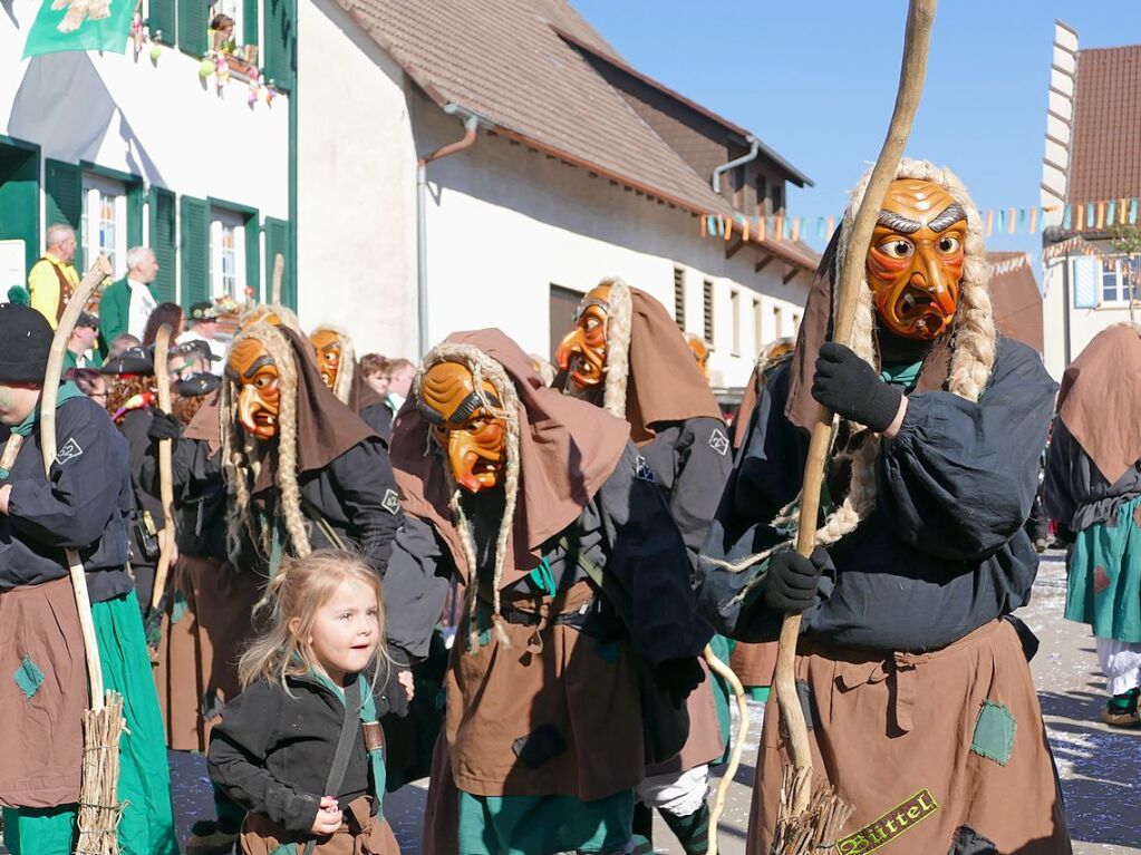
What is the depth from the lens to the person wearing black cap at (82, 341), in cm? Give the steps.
Opposite edges: (82, 311), (85, 368)
Physical size parallel to the image plane ≈ 31.2 cm
Size in the image = √((85 − 82)² + (368 − 311)²) = 57 px
Focal length ≈ 1730 px
Distance = focal length × physical size ÷ size in the image = 1730 × 31.2 ÷ 57 = 946.9 cm
